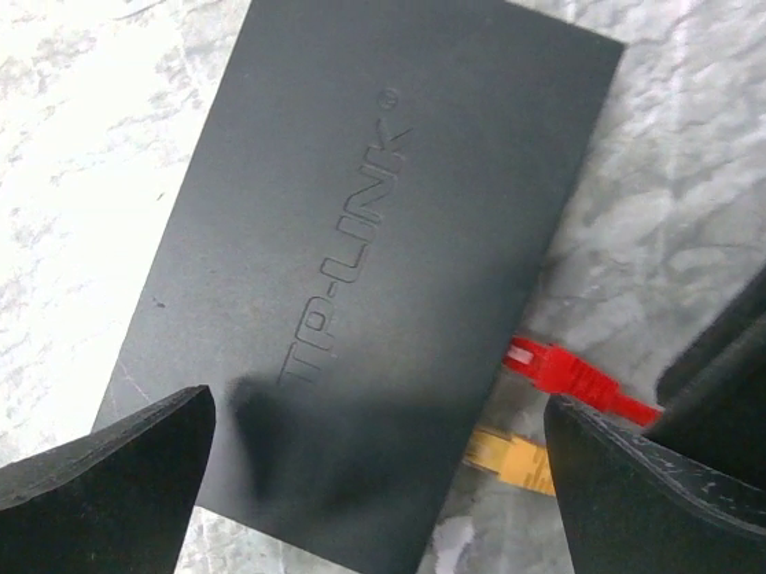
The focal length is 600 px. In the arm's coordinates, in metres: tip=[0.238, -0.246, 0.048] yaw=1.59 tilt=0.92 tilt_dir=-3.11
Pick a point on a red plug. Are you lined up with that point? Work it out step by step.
Red plug: pixel (558, 371)
Spot straight below the gripper: (378, 399)
Gap right in the picture ≈ 0.049 m
Gap up in the picture ≈ 0.007 m
Picture right, in the arm's axes = (cos(yaw), sin(yaw)) = (cos(1.59), sin(1.59)) = (-0.019, 1.000)
Picture up, in the arm's axes = (-sin(yaw), cos(yaw)) = (-1.000, -0.019)
Move = gap right × picture right + gap up × picture up = 0.049 × (-0.019, 1.000) + 0.007 × (-1.000, -0.019) = (-0.008, 0.049) m
Goal = tip + move = (0.238, -0.246) + (-0.008, 0.049) = (0.230, -0.197) m
Distance to move = √((-0.008)² + 0.049²) = 0.050 m
Lined up (within 0.02 m)? 0.050 ≥ 0.02, so no
